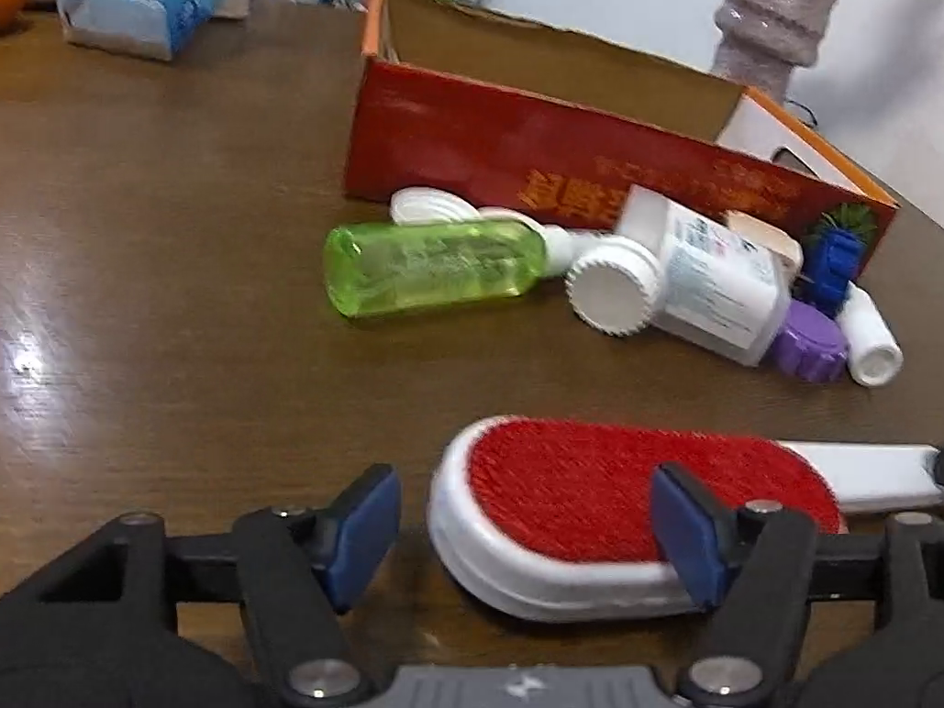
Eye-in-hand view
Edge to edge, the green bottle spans 31 millimetres.
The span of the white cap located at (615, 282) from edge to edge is 38 millimetres.
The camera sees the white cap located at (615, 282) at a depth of 276 millimetres.
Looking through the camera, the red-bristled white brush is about 127 millimetres away.
